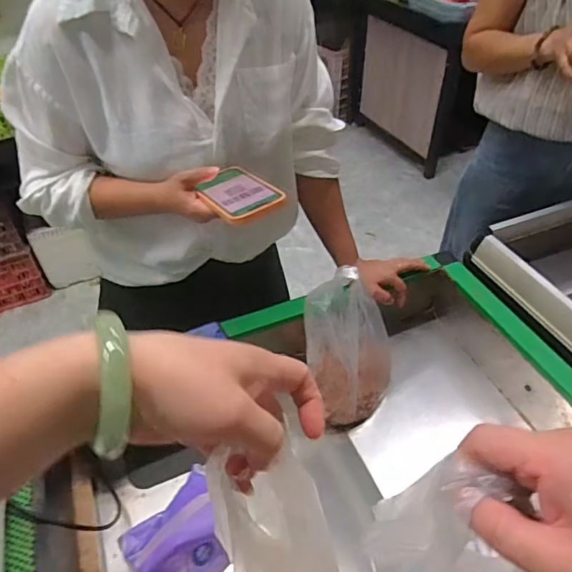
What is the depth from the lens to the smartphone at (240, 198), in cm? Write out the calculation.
Opposite edges: (195, 188), (285, 197)
True size parallel to the image plane ~ 11.4 cm
Size in the image = sqrt((285 - 195)**2 + (197 - 188)**2) = 90 px
Focal length ~ 490 px
Depth = focal length * true size / size in the image = 490 * 11.4 / 90 = 62.1 cm
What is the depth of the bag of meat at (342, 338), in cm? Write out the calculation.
Opposite edges: (325, 282), (369, 418)
True size parallel to the image plane ~ 22.8 cm
Size in the image = sqrt((369 - 325)**2 + (418 - 282)**2) = 143 px
Depth = focal length * true size / size in the image = 490 * 22.8 / 143 = 78.1 cm
